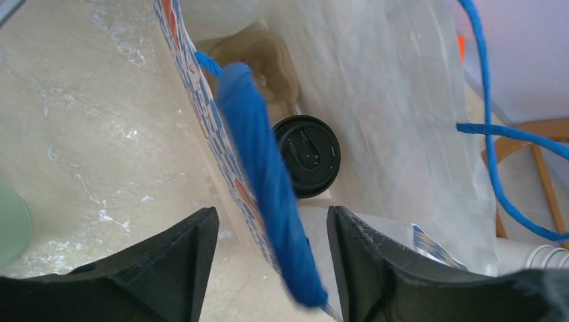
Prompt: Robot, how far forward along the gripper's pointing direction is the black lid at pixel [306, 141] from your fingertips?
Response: 14.1 centimeters

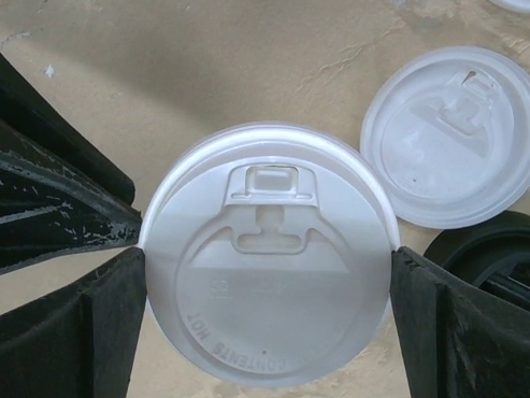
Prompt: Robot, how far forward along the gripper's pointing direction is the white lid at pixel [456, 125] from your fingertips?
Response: 10.4 centimeters

